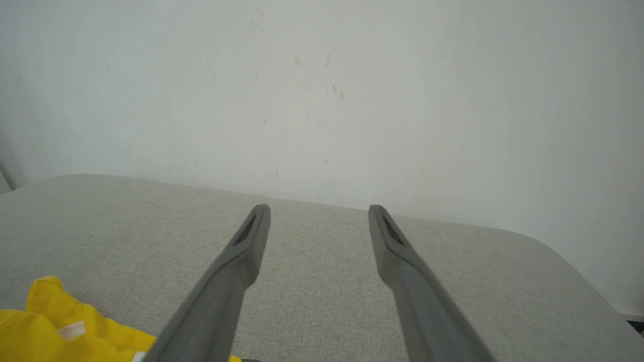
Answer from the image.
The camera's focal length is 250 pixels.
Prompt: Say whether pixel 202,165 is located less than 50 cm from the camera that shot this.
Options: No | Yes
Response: No

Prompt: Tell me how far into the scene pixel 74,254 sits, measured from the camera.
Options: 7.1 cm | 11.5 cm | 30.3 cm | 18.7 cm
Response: 30.3 cm

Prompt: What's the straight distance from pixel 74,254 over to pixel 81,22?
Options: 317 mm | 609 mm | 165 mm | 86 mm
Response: 609 mm

